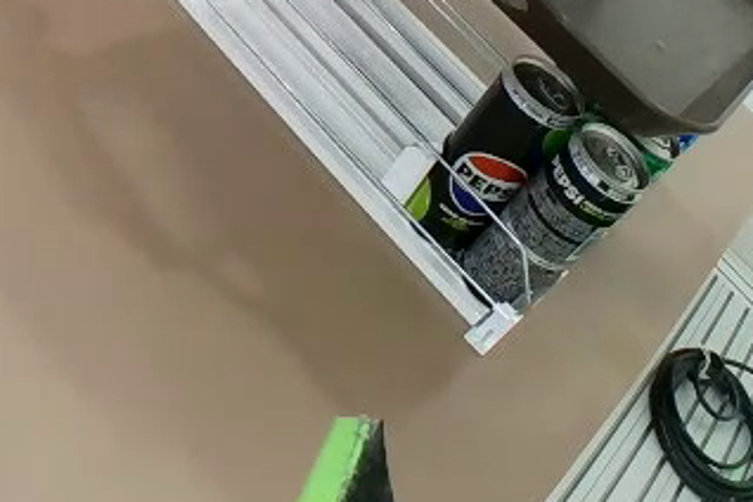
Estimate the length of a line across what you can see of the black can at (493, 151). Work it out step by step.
Actual span ~ 5.1 cm
Endpoints: (463, 124), (525, 179)
Span in the image = sqrt((525 - 463)**2 + (179 - 124)**2) = 83 px
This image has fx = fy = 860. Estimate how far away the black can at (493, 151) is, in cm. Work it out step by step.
Depth = focal length * actual span / span in the image = 860 * 5.1 / 83 = 52.8 cm
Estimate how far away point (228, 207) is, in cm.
50.5
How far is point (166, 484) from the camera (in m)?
0.369
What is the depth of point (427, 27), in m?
0.762
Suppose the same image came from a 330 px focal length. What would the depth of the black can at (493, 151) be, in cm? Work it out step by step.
Depth = focal length * actual span / span in the image = 330 * 5.1 / 83 = 20.3 cm
